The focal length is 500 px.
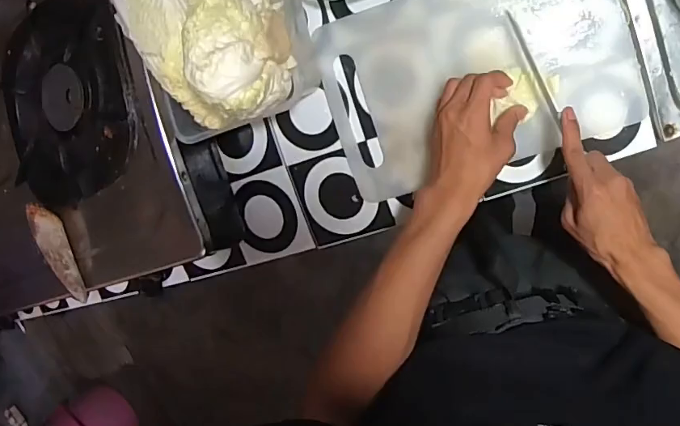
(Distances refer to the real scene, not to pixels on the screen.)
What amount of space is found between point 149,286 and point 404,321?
342 millimetres

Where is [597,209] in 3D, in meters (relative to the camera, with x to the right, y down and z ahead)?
(0.221, 0.001, 0.391)

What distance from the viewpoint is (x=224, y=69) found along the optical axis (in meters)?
0.361

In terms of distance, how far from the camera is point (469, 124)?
1.384ft

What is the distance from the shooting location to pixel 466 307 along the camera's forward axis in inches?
18.61

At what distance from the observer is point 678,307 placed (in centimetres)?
34.4

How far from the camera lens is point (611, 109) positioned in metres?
0.451

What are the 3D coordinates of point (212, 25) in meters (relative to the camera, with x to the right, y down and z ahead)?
(-0.108, -0.138, 0.366)

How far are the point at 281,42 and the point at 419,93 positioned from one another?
16.4 centimetres

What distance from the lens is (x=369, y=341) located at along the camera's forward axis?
40.0 centimetres

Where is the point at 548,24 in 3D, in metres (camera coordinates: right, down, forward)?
(0.202, -0.188, 0.439)

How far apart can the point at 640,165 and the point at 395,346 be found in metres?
1.110

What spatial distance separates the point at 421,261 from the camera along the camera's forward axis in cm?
41.8

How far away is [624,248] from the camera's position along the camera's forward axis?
0.385 meters

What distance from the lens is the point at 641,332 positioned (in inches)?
14.16
